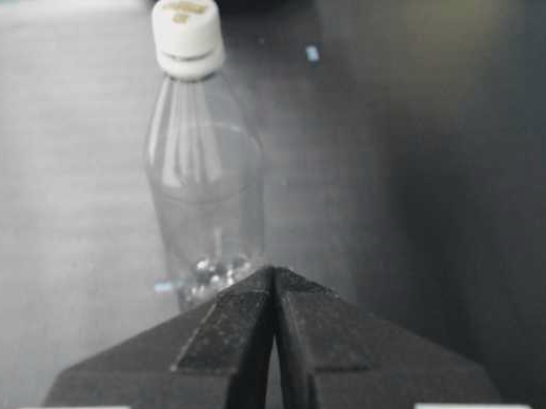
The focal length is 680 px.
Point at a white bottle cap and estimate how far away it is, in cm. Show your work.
Pixel: (186, 25)
Edges: (154, 43), (220, 34)
Apparent size = sqrt((220 - 154)^2 + (43 - 34)^2) = 67 px
True size: about 2.5 cm
Distance = focal length * true size / apparent size = 680 * 2.5 / 67 = 25.4 cm
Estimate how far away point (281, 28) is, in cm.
63.6
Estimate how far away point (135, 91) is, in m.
0.576
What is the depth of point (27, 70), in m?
0.601
